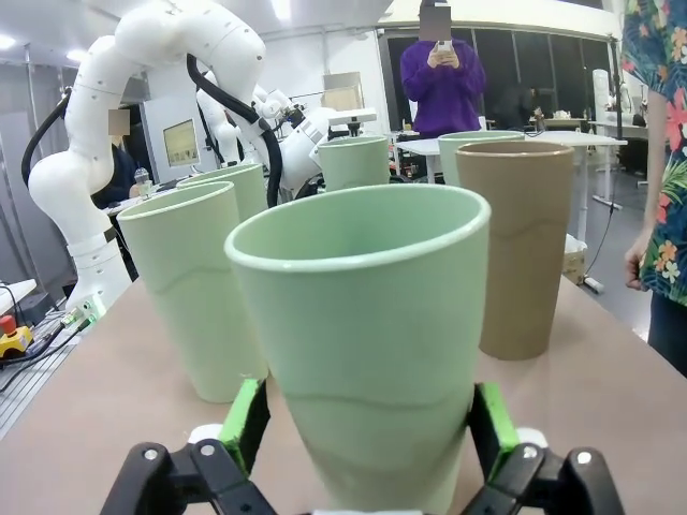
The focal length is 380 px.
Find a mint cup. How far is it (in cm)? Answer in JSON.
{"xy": [373, 376], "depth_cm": 9.7}
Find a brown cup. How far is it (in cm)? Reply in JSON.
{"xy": [523, 177], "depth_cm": 21.3}
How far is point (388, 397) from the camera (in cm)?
10.1
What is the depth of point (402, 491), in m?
0.121
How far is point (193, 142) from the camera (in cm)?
302.3
